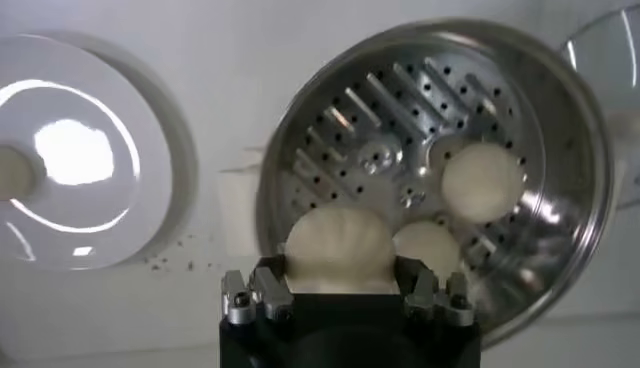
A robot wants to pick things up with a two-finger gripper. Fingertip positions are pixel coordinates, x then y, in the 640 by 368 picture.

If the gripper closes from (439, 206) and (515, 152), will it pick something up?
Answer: Yes

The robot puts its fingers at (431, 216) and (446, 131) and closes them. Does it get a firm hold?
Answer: No

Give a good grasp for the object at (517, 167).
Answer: [[451, 218], [505, 140]]

